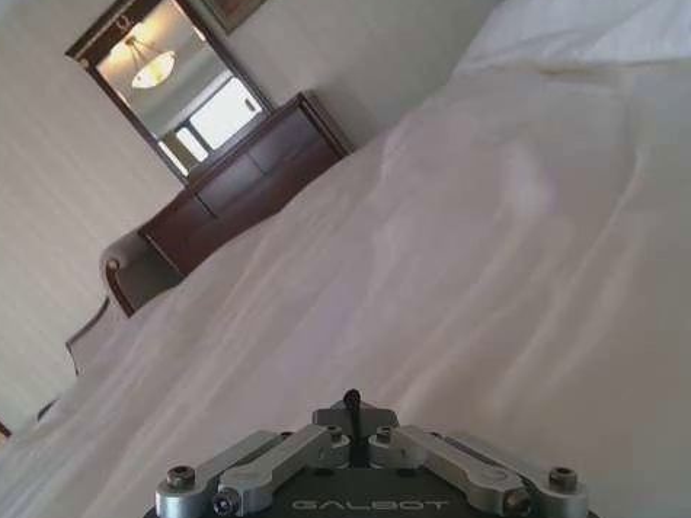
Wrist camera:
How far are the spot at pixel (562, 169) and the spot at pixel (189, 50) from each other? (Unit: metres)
Somewhere around 3.187 metres.

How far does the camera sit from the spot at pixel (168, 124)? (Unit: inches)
Somewhere near 130.1 inches.

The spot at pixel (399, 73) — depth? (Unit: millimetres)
I'd estimate 3197 millimetres.

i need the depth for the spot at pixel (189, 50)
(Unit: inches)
The camera is 125.4 inches from the spot at pixel (189, 50).

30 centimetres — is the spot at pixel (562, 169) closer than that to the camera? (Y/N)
N

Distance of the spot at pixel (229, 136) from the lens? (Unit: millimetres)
3317 millimetres, roughly.

